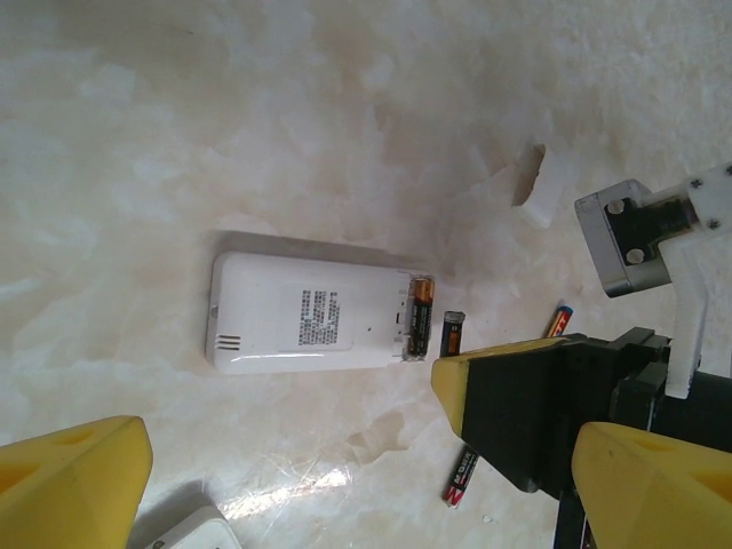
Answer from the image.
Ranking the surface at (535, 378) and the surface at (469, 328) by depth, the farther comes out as the surface at (469, 328).
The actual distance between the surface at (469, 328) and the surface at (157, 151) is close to 212mm.
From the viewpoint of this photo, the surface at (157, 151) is 185mm away.
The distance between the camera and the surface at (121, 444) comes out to 84mm.
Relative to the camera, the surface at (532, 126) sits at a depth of 323mm.
